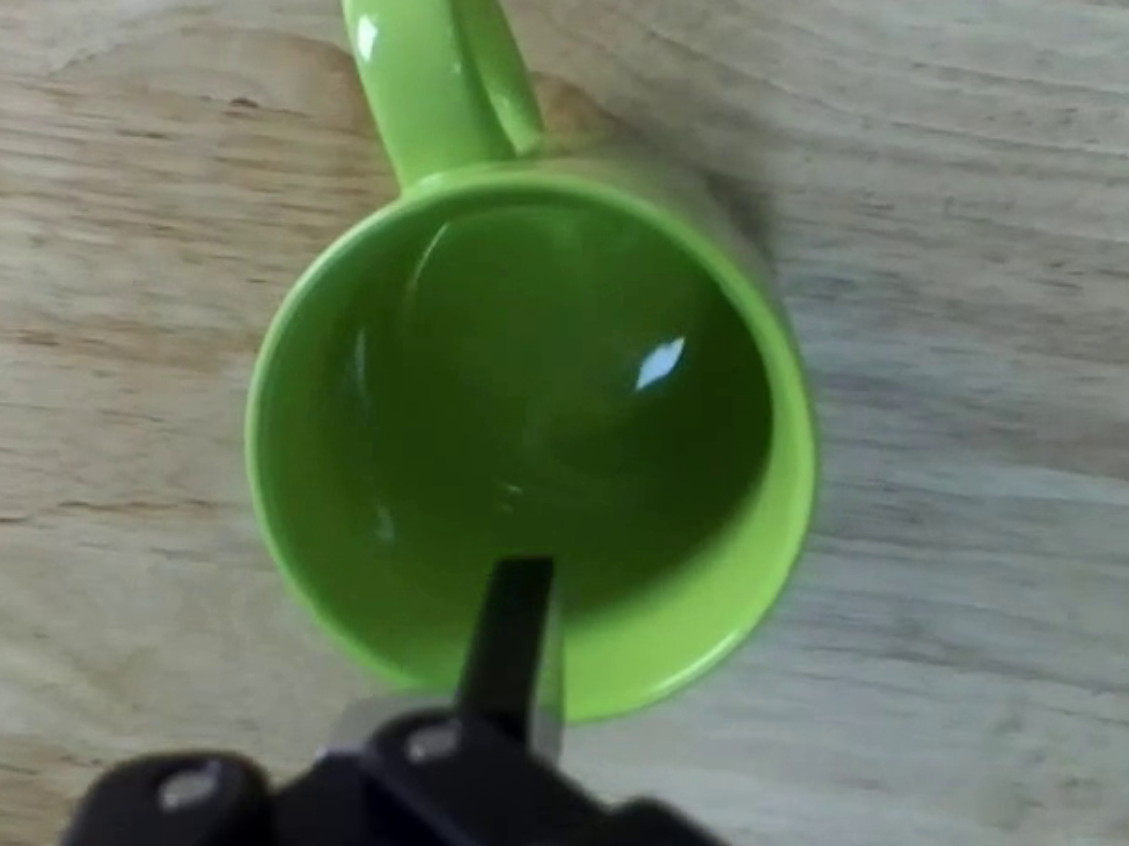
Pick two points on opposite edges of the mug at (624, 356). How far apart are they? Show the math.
Actual size ≈ 7.6 cm
Edge pixels: (298, 282), (809, 399)
Apparent size = sqrt((809 - 298)^2 + (399 - 282)^2) = 524 px
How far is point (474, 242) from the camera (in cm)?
28.2
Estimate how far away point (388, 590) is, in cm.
22.7
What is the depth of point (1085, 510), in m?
0.306
